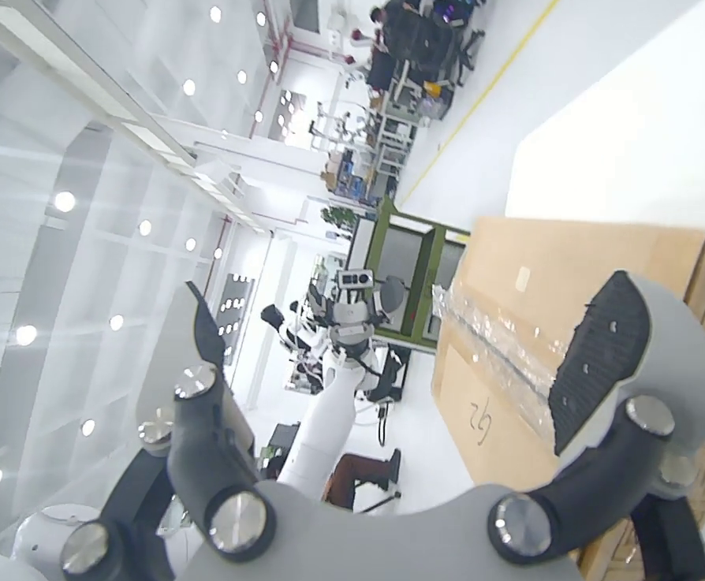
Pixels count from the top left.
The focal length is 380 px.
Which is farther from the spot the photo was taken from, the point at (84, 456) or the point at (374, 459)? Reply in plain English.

My answer is the point at (84, 456).

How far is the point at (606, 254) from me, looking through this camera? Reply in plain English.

Estimated at 0.21 meters.

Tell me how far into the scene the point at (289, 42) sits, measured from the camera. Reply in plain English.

Around 6.75 meters.

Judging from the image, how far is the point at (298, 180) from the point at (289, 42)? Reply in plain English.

They're about 2.71 meters apart.

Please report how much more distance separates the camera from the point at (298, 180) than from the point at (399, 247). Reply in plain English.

4.42 meters more distance.

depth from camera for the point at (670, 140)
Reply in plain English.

0.34 meters or so.

